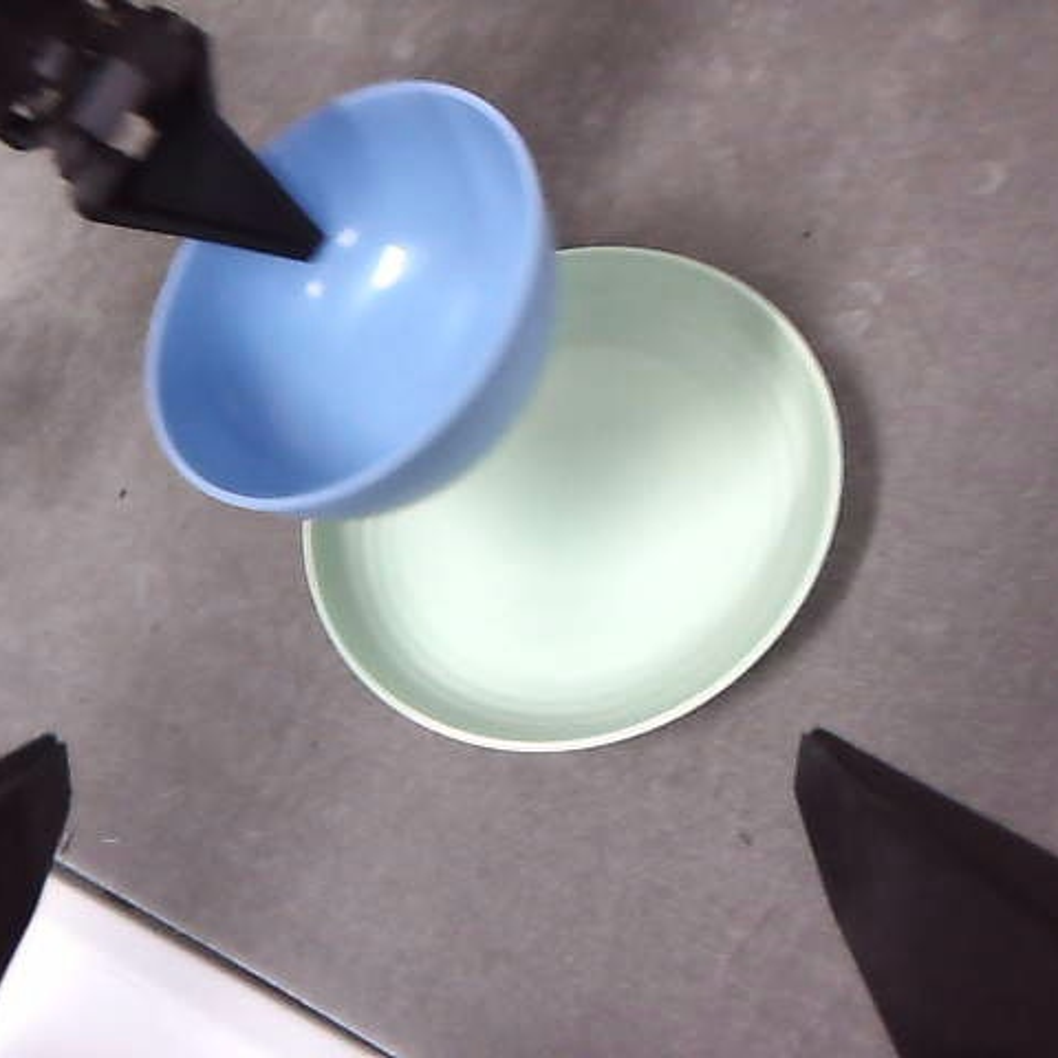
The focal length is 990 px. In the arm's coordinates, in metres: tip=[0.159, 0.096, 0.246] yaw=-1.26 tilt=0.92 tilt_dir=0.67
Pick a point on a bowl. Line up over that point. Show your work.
Bowl: pixel (351, 333)
Going straight down, the gripper lands at: (730, 934)
Error right in the picture ≈ -0.090 m
Error up in the picture ≈ 0.185 m
Picture right, in the arm's axes = (cos(yaw), sin(yaw)) = (cos(-1.26), sin(-1.26)) = (0.306, -0.952)
Picture up, in the arm's axes = (-sin(yaw), cos(yaw)) = (0.952, 0.306)
Move = error right * picture right + error up * picture up = -0.090 * (0.306, -0.952) + 0.185 * (0.952, 0.306) = (0.149, 0.142) m
New position = tip + move = (0.159, 0.096) + (0.149, 0.142) = (0.308, 0.238) m
Distance to move = sqrt(0.149^2 + 0.142^2) = 0.206 m
Lined up before moving (within 0.02 m)? 0.206 >= 0.02, so no
